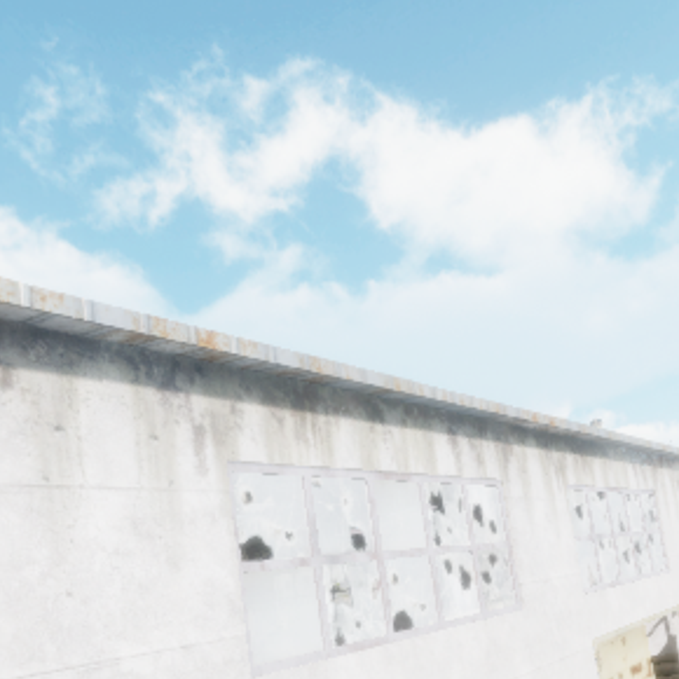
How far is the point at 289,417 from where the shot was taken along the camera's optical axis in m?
8.42

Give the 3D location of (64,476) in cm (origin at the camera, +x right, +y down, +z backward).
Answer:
(-209, 115, -633)

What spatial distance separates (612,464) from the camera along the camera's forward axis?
15563 mm

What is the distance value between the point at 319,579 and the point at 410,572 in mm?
26134

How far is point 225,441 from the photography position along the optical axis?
7653 mm

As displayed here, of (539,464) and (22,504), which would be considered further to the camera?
(539,464)

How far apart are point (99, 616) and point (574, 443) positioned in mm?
10472

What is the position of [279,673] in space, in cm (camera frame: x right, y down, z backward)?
(-58, 328, -712)

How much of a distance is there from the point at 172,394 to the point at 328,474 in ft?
7.06

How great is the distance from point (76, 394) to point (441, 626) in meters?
5.38

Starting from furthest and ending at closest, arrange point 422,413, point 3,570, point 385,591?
point 422,413, point 385,591, point 3,570

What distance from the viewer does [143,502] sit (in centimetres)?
675

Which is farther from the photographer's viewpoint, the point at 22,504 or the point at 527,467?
the point at 527,467

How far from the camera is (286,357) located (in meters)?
8.09

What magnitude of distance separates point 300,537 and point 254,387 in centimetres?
2172

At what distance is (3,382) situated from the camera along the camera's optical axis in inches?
247

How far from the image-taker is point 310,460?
27.7ft

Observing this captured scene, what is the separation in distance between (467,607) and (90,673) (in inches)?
1067

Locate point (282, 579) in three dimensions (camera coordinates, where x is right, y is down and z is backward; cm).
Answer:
(-474, 2074, -6347)

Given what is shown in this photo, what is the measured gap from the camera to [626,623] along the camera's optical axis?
13.8m

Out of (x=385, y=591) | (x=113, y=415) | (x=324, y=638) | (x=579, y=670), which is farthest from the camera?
(x=579, y=670)

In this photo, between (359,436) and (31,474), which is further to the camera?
(359,436)

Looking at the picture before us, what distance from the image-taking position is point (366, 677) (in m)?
7.93
